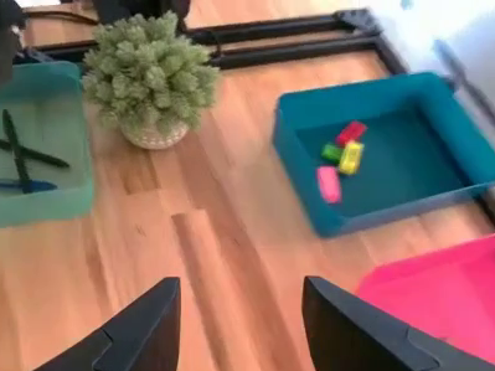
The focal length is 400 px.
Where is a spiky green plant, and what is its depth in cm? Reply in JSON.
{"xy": [149, 80], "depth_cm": 40.7}
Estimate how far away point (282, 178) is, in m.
0.529
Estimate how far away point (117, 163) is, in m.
0.508
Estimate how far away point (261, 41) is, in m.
0.641
